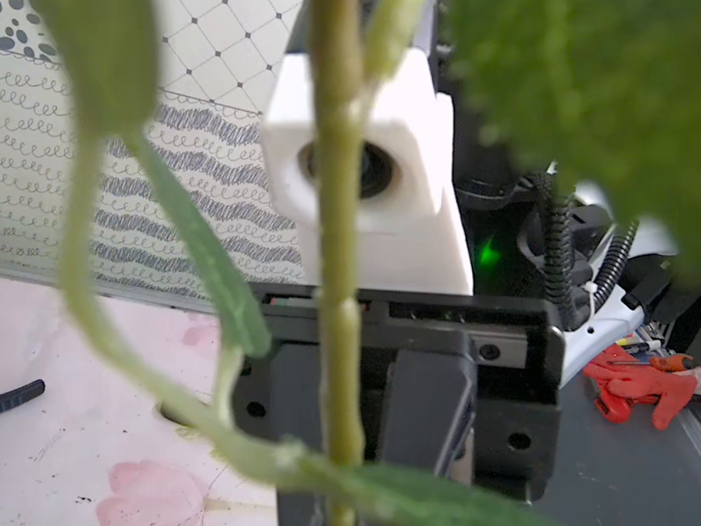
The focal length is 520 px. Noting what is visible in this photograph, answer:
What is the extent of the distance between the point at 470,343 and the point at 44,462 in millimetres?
530

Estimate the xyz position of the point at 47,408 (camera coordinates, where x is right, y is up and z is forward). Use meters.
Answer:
(-0.322, -0.142, 0.565)

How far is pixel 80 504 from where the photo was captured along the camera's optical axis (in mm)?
511

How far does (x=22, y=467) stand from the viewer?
0.517 m

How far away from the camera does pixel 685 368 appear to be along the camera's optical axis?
883 millimetres

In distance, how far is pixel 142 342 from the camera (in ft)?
2.162

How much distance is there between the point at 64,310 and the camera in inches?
25.84

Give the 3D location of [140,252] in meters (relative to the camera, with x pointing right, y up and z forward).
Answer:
(-0.299, 0.016, 0.742)

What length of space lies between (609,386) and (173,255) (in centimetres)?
66.3

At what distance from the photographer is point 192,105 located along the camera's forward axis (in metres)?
0.609

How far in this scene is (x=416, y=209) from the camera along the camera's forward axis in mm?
112

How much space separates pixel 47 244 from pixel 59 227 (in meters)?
0.036

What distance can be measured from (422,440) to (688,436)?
0.864 meters

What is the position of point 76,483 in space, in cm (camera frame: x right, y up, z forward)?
(-26.6, -19.7, 52.4)

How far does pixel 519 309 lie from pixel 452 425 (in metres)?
0.044

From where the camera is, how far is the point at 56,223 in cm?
70.9

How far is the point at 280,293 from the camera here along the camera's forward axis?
0.174 m
